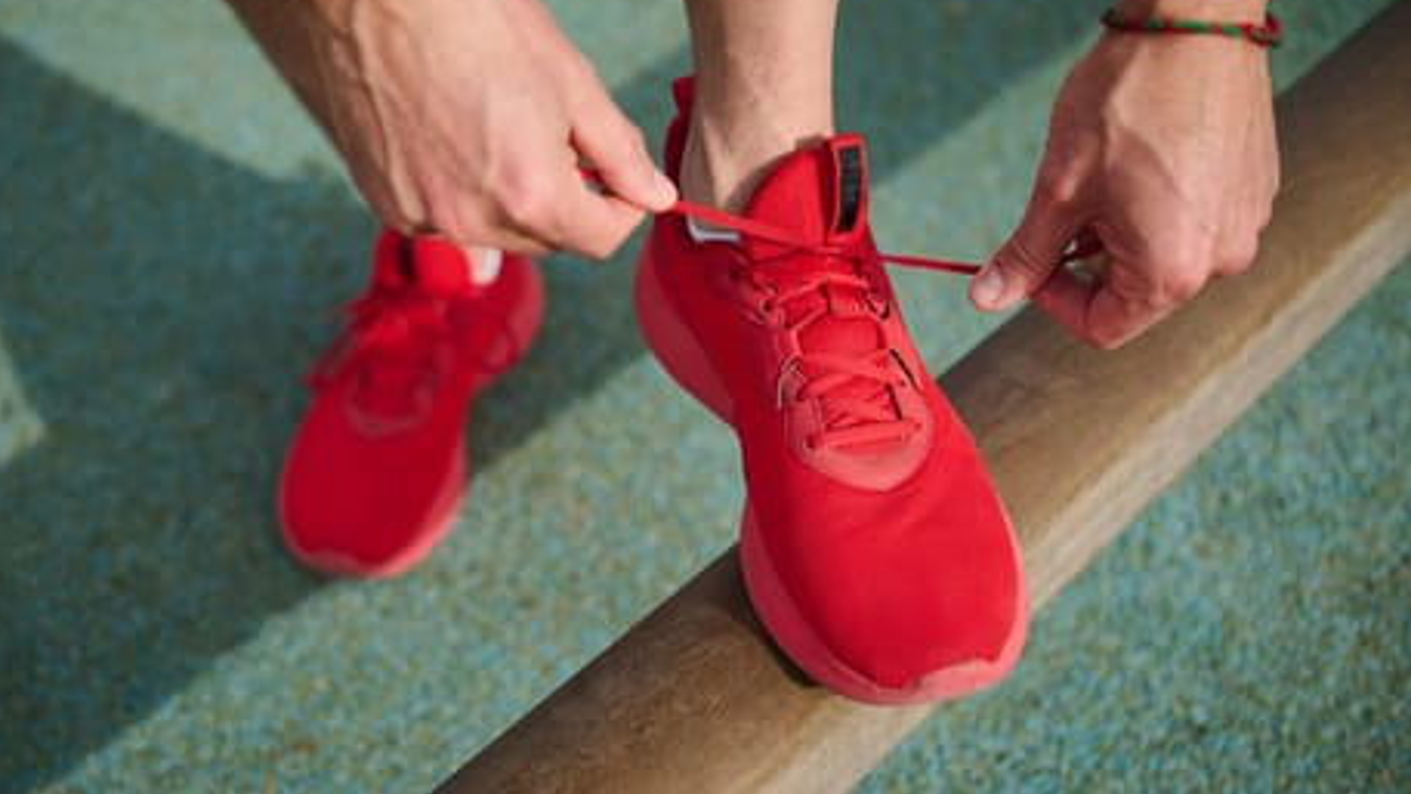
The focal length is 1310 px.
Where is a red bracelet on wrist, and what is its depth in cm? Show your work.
Position in the image: (1199, 26)
Edge pixels: (1103, 20), (1282, 32)
Size in pixels = sqrt((1282 - 1103)**2 + (32 - 20)**2) = 179 px
Real size ~ 6.3 cm
Depth = focal length * real size / size in pixels = 1310 * 6.3 / 179 = 46.1 cm
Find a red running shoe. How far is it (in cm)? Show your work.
Position in the image: (835, 440)
Edge pixels: (686, 81), (946, 693)
Size in pixels = sqrt((946 - 686)**2 + (693 - 81)**2) = 665 px
Real size ~ 25.0 cm
Depth = focal length * real size / size in pixels = 1310 * 25.0 / 665 = 49.2 cm
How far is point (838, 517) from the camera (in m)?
0.476
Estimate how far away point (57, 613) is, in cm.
71.2
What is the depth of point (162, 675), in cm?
68.9
